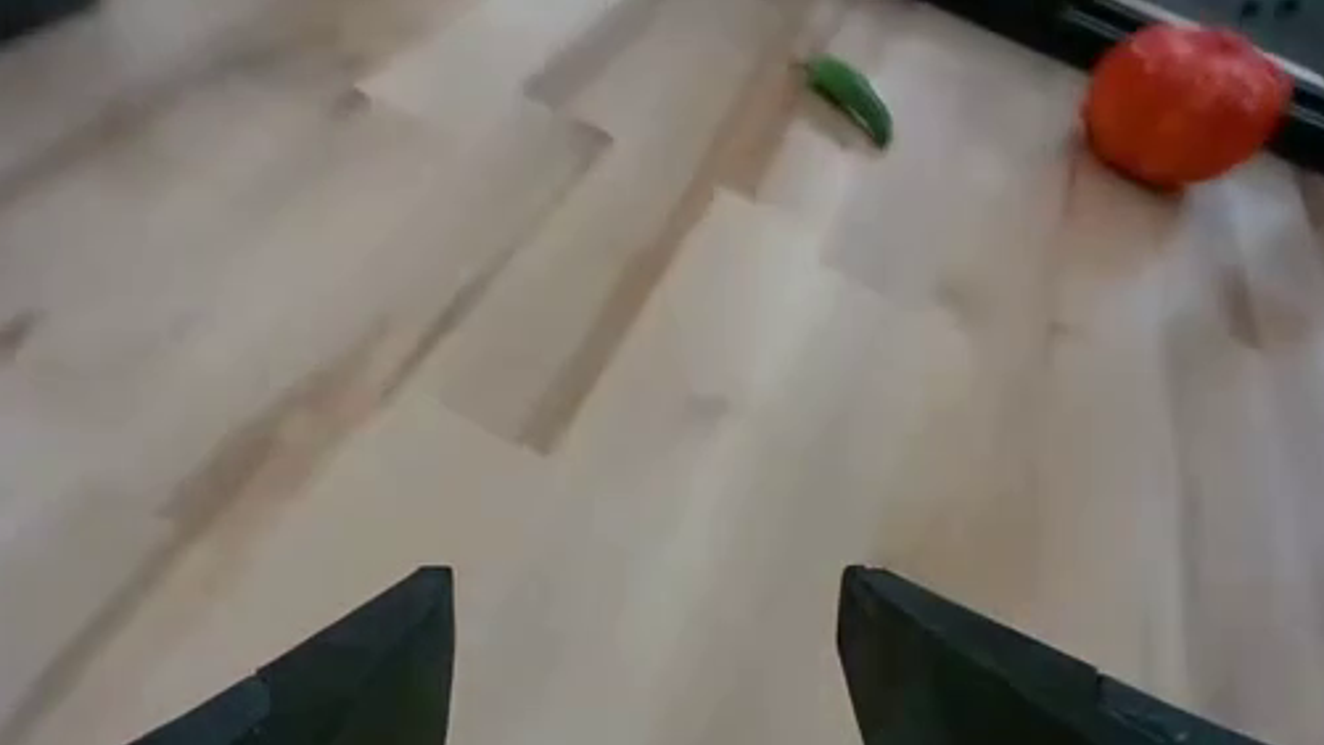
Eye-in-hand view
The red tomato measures 7.9 cm across.
